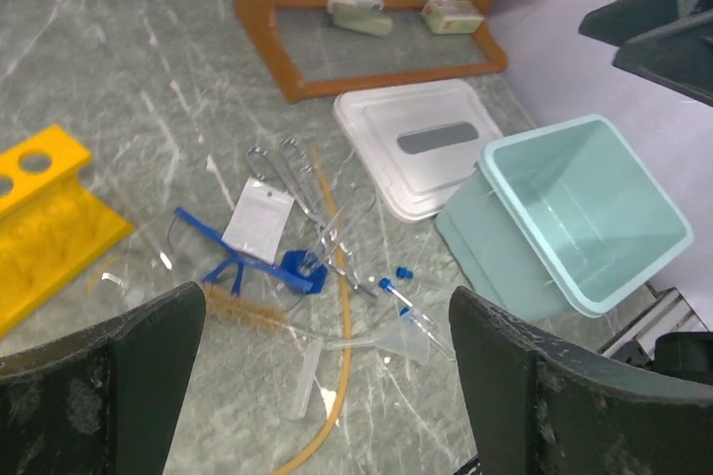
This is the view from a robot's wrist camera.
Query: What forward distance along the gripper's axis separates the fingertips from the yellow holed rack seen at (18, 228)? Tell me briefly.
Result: Looks like 16.0 cm.
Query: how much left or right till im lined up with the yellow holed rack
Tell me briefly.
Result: For the yellow holed rack: 28.2 cm to the left.
